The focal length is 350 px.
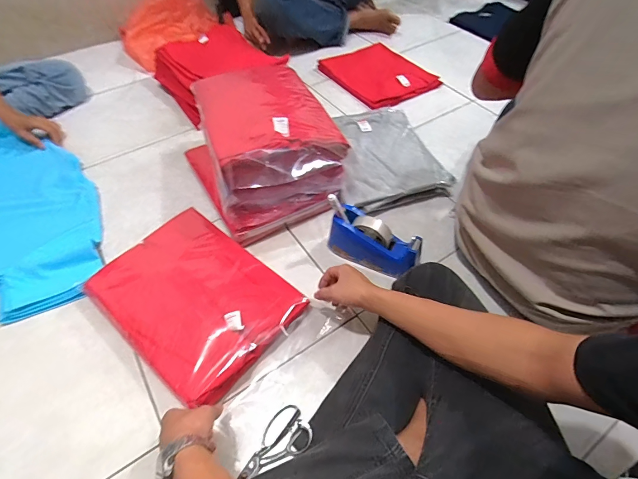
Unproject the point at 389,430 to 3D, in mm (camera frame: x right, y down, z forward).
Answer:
(99, 268, 492)

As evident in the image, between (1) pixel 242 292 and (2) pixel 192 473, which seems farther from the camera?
(1) pixel 242 292

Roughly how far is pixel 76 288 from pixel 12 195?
1.323 ft

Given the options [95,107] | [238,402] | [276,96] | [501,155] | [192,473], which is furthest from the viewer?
[95,107]

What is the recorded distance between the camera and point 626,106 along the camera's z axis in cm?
39.3

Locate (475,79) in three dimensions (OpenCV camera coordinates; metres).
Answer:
(0.297, -0.303, 0.666)

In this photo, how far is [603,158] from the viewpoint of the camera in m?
0.42

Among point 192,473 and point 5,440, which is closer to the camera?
point 192,473

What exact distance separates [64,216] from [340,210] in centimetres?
66.9

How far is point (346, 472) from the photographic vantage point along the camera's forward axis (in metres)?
0.45

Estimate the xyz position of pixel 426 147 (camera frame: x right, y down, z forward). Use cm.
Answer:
(30.4, -25.9, 98.8)

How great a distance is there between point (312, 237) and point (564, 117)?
55.2cm

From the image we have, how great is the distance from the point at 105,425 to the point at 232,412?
0.22m

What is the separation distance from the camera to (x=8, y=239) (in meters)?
0.80

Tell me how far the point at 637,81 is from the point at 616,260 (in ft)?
0.72

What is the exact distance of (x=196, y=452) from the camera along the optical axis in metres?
0.40

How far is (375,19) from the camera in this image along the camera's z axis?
4.532 ft

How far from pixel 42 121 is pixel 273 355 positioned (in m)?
0.97

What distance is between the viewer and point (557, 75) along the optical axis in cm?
44.7

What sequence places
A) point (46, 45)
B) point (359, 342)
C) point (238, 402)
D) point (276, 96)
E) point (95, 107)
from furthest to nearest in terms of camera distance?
1. point (46, 45)
2. point (95, 107)
3. point (276, 96)
4. point (359, 342)
5. point (238, 402)

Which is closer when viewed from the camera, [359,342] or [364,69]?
[359,342]

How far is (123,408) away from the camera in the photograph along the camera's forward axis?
613mm

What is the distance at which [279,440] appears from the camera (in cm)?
57.2
